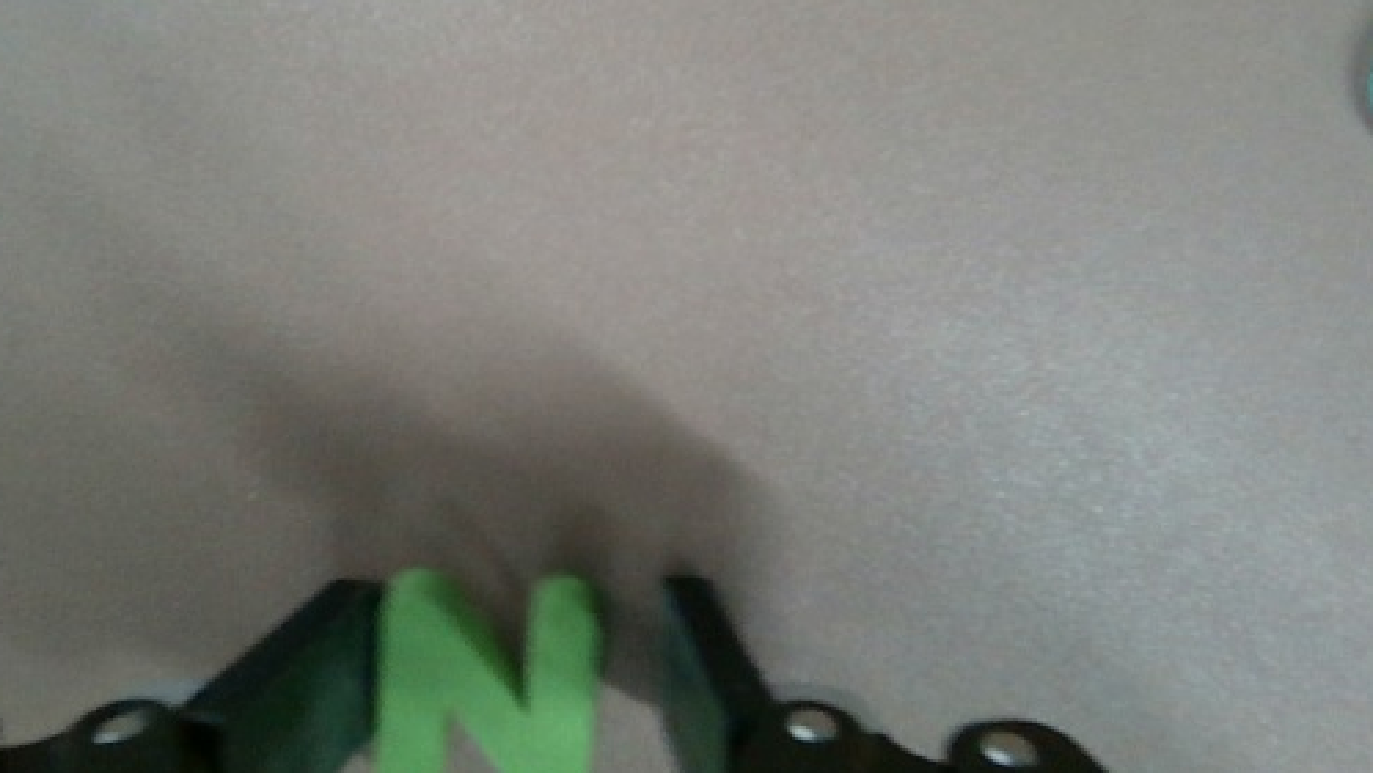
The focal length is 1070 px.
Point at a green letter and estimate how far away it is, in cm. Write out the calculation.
Pixel: (444, 667)
Edge pixels: (379, 689), (596, 697)
Apparent size = √((596 - 379)² + (697 - 689)²) = 217 px
Real size ≈ 3.0 cm
Distance from the camera = focal length · real size / apparent size = 1070 · 3.0 / 217 = 14.8 cm
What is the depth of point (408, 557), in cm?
14.9
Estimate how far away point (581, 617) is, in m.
0.146
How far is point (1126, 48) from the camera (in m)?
0.145
